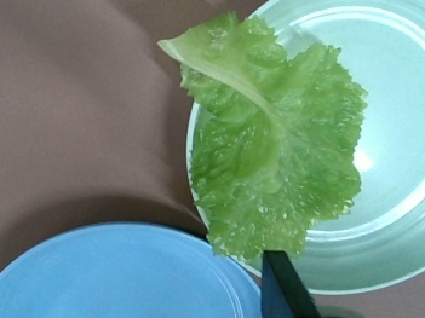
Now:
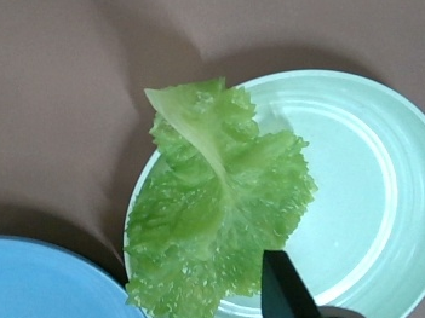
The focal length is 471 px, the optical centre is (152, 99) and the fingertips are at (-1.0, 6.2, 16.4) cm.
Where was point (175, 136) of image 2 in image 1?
[207, 82]
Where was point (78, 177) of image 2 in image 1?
[133, 153]
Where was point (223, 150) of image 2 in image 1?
[257, 81]
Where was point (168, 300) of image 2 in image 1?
[255, 242]
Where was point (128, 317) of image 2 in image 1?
[225, 272]
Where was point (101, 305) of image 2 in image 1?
[195, 267]
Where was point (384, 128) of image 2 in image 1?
[416, 11]
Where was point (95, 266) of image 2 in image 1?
[176, 230]
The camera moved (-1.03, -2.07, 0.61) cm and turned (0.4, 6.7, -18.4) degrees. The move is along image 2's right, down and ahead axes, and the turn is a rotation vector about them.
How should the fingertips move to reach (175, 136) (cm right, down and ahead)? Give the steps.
Same point in image 1: (207, 82)
Lens distortion: small
Without the rotation = (207, 82) rotated by (-0.4, -6.7, 18.4) degrees = (155, 95)
Parallax in y = 95 - 136 = -41 px
Pixels from centre = 95 - 99 = -4 px
Depth = (focal length * move down - pixels from centre * move ahead) / parallax = (471 * (-2.07) - (-4) * 0.61) / (-41) = (-974.97 - (-2.44)) / (-41) = -972.53 / (-41) = 23.7 cm
Right of the camera = (x - centre x) * depth / focal length = (175 - 152) * 23.7 / 471 = 1.2 cm
Down from the camera = (y - centre y) * depth / focal length = (136 - 99) * 23.7 / 471 = 1.9 cm
Offset = (right, down, depth) - fingertips = (1.2, 1.9, 23.7) - (-1.0, 6.2, 16.4) = (2.2, -4.3, 7.3) cm
Between the fingers? no
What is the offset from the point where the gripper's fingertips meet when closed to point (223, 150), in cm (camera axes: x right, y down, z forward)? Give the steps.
Same point in image 1: (257, 81)
Lens distortion: small
Without the rotation = (257, 81) rotated by (-0.4, -6.7, 18.4) degrees = (201, 109)
Parallax in y = 109 - 150 = -41 px
Pixels from centre = 109 - 99 = 10 px
Depth = (focal length * move down - pixels from centre * move ahead) / parallax = (471 * (-2.07) - 10 * 0.61) / (-41) = (-974.97 - 6.1) / (-41) = -981.07 / (-41) = 23.9 cm
Right of the camera = (x - centre x) * depth / focal length = (223 - 152) * 23.9 / 471 = 3.6 cm
Down from the camera = (y - centre y) * depth / focal length = (150 - 99) * 23.9 / 471 = 2.6 cm
Offset = (right, down, depth) - fingertips = (3.6, 2.6, 23.9) - (-1.0, 6.2, 16.4) = (4.6, -3.6, 7.5) cm
Between the fingers? no
